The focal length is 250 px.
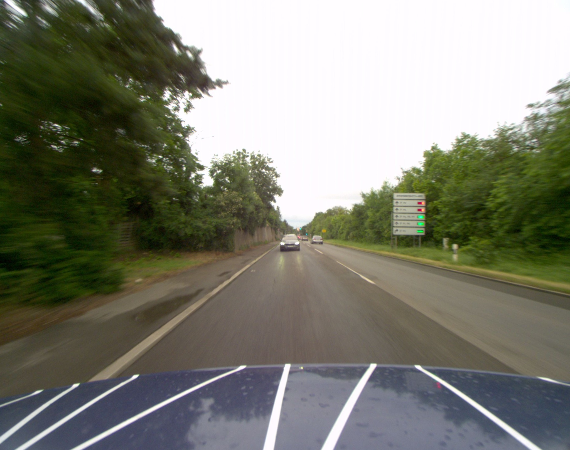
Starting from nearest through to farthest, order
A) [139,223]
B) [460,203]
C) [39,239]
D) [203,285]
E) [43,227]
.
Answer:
[39,239]
[43,227]
[203,285]
[139,223]
[460,203]

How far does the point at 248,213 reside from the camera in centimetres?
1883

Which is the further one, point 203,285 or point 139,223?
point 139,223

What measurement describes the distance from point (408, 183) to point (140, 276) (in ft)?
70.4

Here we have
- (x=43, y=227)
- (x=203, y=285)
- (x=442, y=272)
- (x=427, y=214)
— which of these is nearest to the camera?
(x=43, y=227)

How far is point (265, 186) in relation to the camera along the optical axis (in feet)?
111

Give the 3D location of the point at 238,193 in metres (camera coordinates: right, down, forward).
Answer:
(-3.13, -2.12, 17.55)

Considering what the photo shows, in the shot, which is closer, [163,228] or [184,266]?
[184,266]

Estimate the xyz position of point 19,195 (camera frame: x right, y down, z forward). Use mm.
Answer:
(-4886, -525, 4779)

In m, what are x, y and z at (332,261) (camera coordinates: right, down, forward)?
(2.68, 2.07, 13.95)

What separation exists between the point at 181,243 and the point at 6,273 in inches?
408

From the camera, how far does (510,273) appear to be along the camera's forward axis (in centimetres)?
1008

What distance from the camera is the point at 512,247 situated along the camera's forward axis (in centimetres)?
1246

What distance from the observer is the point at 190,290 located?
7.09 meters

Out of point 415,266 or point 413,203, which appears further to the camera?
point 413,203

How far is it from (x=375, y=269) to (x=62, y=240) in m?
10.7

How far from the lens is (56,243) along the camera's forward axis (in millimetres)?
5495

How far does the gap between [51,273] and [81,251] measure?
864mm

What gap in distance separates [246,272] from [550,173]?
525 inches

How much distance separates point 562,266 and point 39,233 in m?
15.9

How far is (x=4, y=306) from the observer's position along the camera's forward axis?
3.82 m

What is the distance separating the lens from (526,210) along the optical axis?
12.2 metres

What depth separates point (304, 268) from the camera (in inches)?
452
